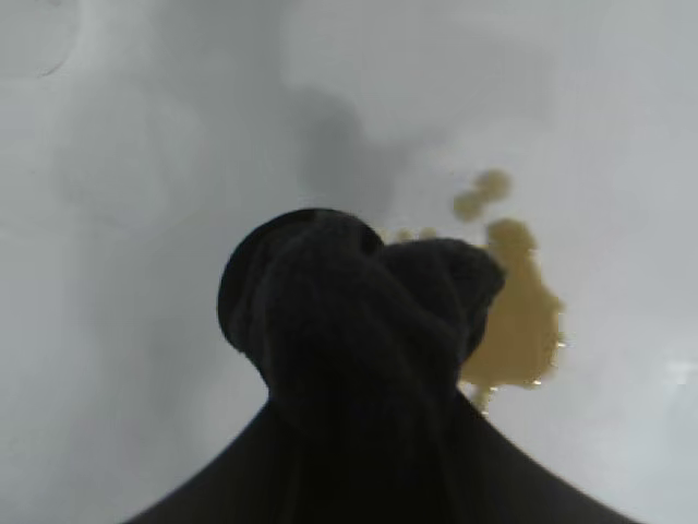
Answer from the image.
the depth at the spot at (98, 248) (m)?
0.259 meters
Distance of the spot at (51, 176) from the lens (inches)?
10.3 inches
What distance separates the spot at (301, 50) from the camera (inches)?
9.2 inches
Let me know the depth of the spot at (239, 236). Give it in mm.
245 millimeters
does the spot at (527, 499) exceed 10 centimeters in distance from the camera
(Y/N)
N
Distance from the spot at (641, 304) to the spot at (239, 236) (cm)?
16.3 centimeters
